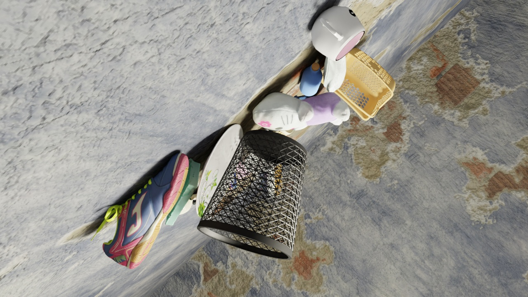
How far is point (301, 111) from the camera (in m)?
0.81
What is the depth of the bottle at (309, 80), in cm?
91.1
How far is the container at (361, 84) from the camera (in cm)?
107.4
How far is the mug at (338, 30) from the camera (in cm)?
67.2
